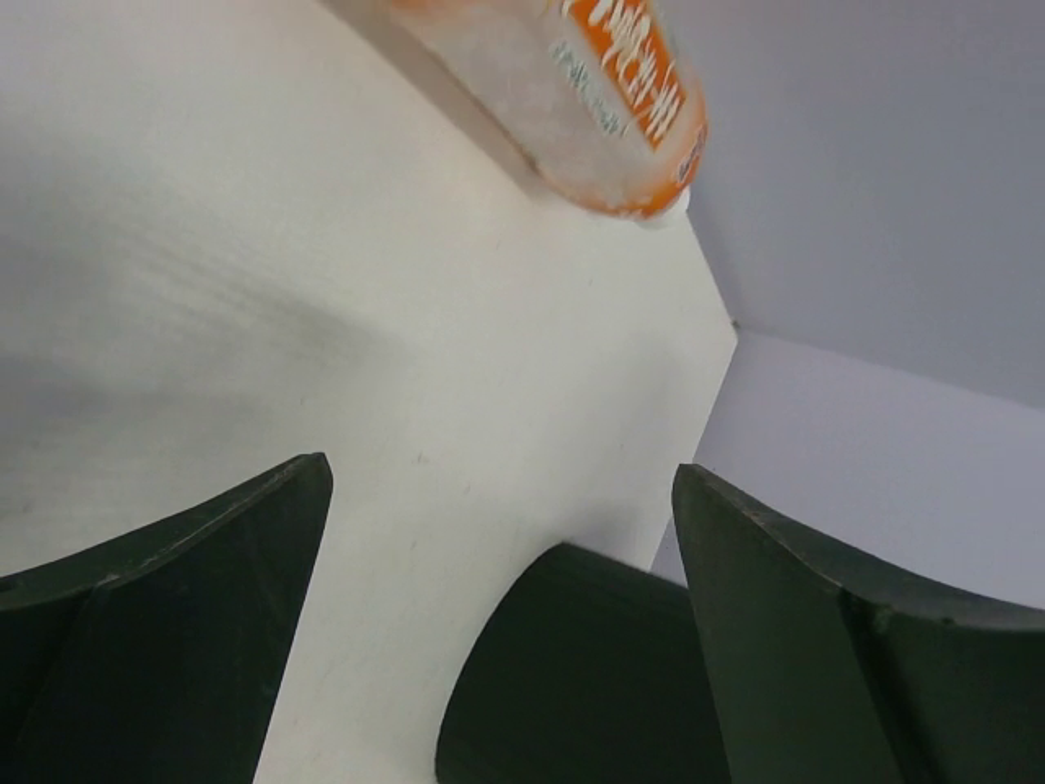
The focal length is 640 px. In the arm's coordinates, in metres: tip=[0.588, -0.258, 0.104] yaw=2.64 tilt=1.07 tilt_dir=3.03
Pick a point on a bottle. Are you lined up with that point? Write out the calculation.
Bottle: pixel (585, 80)
Where the gripper would land if it went straight down: (270, 384)
Gap right in the picture ≈ 0.073 m
Gap up in the picture ≈ 0.077 m
Picture right, in the arm's axes = (cos(yaw), sin(yaw)) = (cos(2.64), sin(2.64)) = (-0.877, 0.481)
Picture up, in the arm's axes = (-sin(yaw), cos(yaw)) = (-0.481, -0.877)
Move = gap right * picture right + gap up * picture up = 0.073 * (-0.877, 0.481) + 0.077 * (-0.481, -0.877) = (-0.101, -0.032) m
Target = tip + move = (0.588, -0.258) + (-0.101, -0.032) = (0.487, -0.290) m
Length of the move = sqrt((-0.101)^2 + (-0.032)^2) = 0.106 m
Lined up (within 0.02 m)? 0.106 >= 0.02, so no
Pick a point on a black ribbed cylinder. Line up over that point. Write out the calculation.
Black ribbed cylinder: pixel (582, 686)
Where the gripper would land if it went straight down: (270, 384)
Gap right in the picture ≈ 0.100 m
Gap up in the picture ≈ -0.216 m
Picture right, in the arm's axes = (cos(yaw), sin(yaw)) = (cos(2.64), sin(2.64)) = (-0.877, 0.481)
Picture up, in the arm's axes = (-sin(yaw), cos(yaw)) = (-0.481, -0.877)
Move = gap right * picture right + gap up * picture up = 0.100 * (-0.877, 0.481) + (-0.216) * (-0.481, -0.877) = (0.016, 0.238) m
Target = tip + move = (0.588, -0.258) + (0.016, 0.238) = (0.604, -0.020) m
Length of the move = sqrt(0.016^2 + 0.238^2) = 0.239 m
Lined up already (within 0.02 m)? 0.239 >= 0.02, so no
